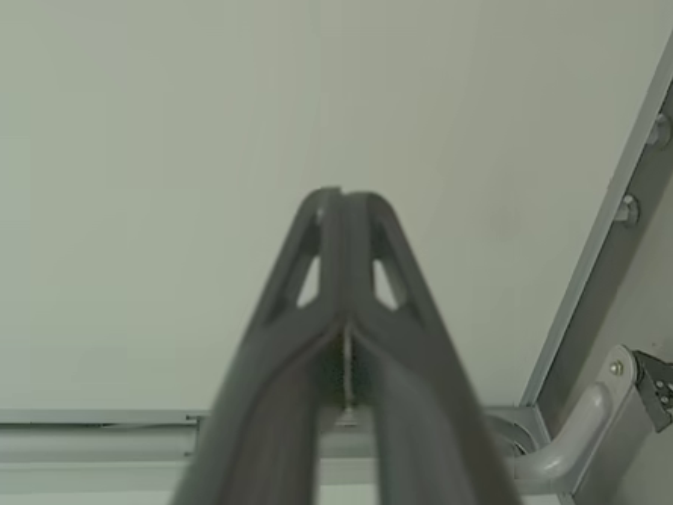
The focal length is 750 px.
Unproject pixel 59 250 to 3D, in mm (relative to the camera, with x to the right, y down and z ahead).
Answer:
(-275, -3, 738)

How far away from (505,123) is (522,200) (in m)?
0.099

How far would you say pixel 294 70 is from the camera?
2.115 feet

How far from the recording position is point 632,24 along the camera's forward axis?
649mm

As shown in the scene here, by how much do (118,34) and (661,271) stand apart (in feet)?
2.002

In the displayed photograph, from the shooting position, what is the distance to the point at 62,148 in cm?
66.5

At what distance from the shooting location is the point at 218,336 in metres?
0.845

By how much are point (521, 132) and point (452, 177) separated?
0.080 metres

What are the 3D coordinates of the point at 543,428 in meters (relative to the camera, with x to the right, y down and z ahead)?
(0.259, 0.217, 0.969)

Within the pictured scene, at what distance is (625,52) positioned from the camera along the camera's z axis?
66.7 cm

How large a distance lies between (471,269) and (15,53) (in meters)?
0.507

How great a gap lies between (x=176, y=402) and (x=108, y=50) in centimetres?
45.4

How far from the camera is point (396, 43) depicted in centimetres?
63.7

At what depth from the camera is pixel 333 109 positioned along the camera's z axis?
67.4 cm

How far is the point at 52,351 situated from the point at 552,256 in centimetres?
55.6

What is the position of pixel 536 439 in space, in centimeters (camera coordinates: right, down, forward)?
(24.7, 22.7, 95.9)

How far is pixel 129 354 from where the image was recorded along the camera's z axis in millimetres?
845

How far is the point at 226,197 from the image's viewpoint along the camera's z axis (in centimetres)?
72.5

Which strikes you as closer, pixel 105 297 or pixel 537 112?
pixel 537 112
